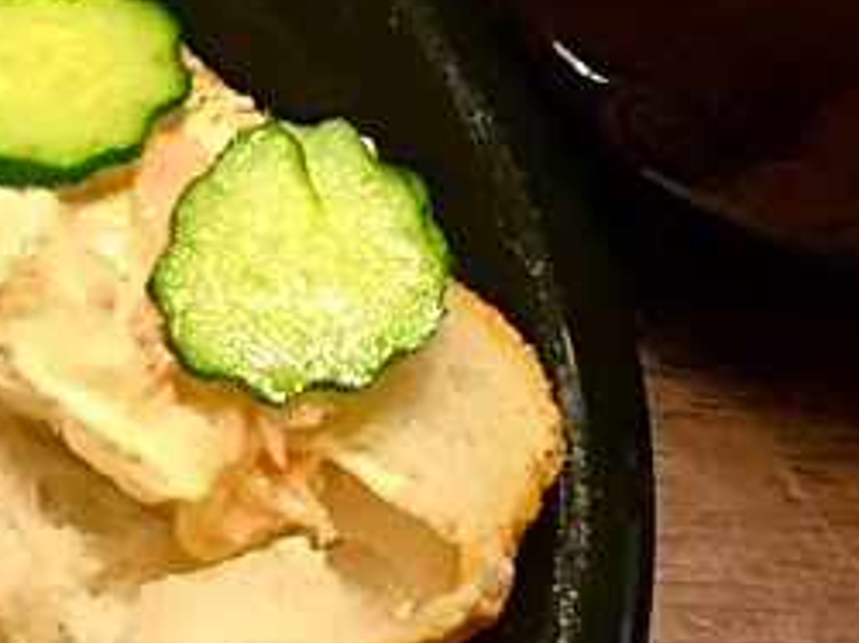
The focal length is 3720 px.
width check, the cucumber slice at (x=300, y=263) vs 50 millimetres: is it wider No.
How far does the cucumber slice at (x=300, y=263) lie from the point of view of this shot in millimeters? 275
